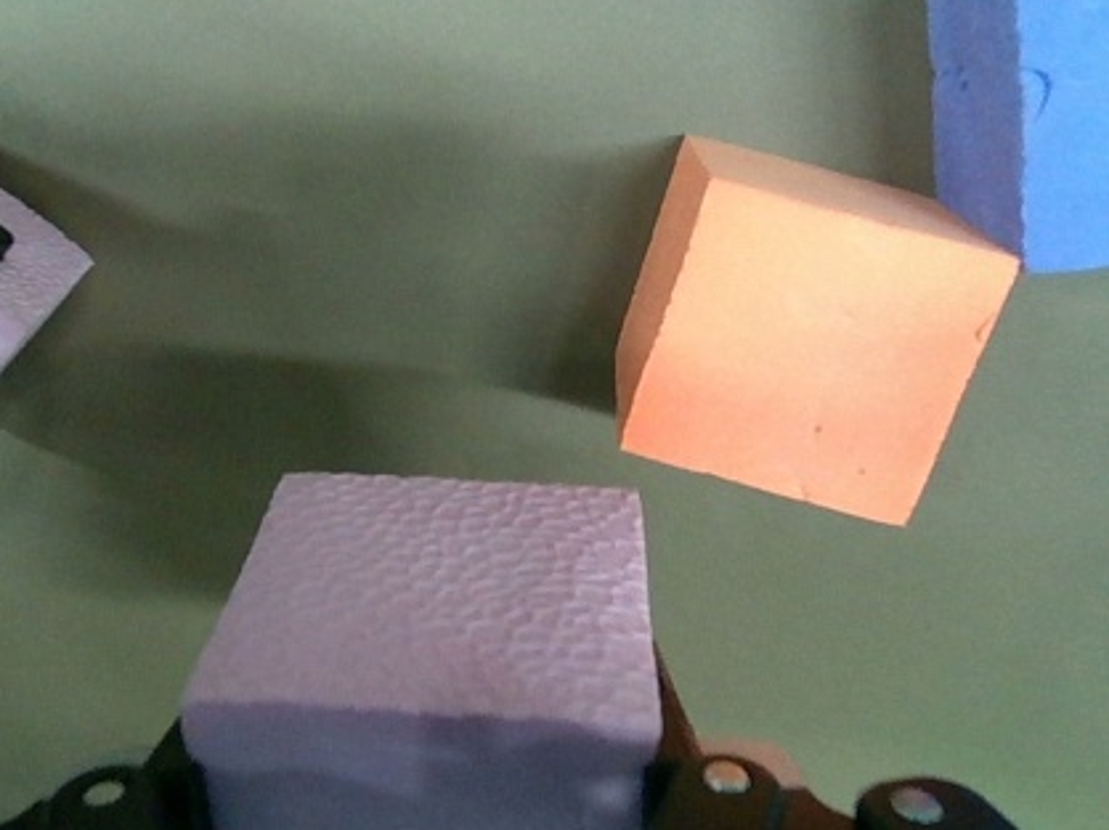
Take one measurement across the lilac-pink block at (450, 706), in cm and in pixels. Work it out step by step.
Actual span ≈ 5.5 cm
Edges: (187, 706), (659, 706)
Apparent span = 659 - 187 = 472 px
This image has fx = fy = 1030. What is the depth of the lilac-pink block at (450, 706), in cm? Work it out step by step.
Distance = focal length × actual span / apparent span = 1030 × 5.5 / 472 = 12.0 cm
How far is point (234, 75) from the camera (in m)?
0.251
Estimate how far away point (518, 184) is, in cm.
25.3
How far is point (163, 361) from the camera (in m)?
0.276
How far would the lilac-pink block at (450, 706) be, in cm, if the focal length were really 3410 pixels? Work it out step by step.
Distance = focal length × actual span / apparent span = 3410 × 5.5 / 472 = 39.7 cm
